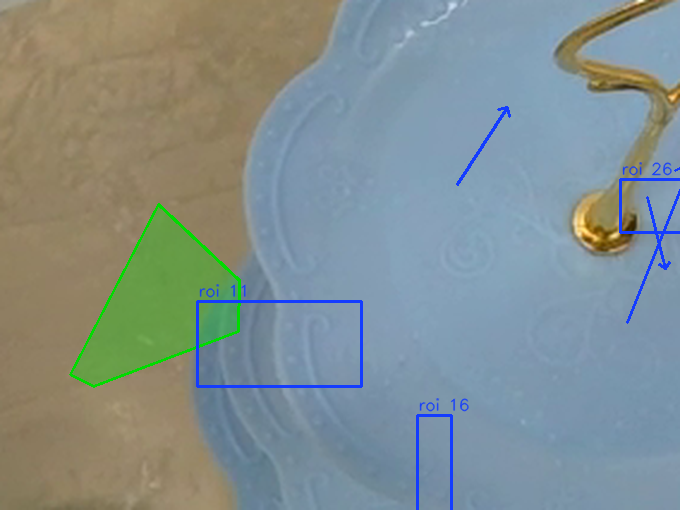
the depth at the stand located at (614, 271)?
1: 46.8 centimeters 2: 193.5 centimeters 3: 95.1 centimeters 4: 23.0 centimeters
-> 4: 23.0 centimeters
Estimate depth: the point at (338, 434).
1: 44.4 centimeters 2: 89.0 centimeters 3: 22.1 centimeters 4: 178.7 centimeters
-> 3: 22.1 centimeters
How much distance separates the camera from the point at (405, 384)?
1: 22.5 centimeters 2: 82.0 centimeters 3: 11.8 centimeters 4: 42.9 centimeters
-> 1: 22.5 centimeters
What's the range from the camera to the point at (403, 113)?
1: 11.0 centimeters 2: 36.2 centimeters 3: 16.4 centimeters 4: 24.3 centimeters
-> 4: 24.3 centimeters
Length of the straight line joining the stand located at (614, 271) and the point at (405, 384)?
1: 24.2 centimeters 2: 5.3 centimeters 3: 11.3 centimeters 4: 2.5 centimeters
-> 2: 5.3 centimeters
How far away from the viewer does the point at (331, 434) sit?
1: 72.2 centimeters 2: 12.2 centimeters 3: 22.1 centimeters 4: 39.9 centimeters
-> 3: 22.1 centimeters
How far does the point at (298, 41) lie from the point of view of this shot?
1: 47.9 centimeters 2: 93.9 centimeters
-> 1: 47.9 centimeters
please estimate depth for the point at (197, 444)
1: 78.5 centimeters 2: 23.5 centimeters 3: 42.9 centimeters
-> 3: 42.9 centimeters
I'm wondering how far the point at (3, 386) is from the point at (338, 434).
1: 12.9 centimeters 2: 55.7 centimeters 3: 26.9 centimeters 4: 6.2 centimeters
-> 3: 26.9 centimeters
